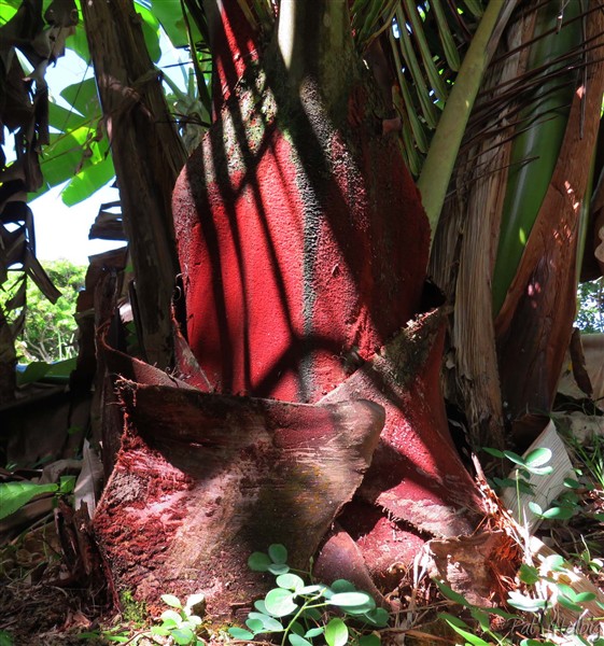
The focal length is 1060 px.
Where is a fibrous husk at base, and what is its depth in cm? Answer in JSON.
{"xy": [224, 489], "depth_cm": 114.5}
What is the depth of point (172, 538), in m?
1.135
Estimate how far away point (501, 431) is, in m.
1.622
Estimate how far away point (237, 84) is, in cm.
133.3
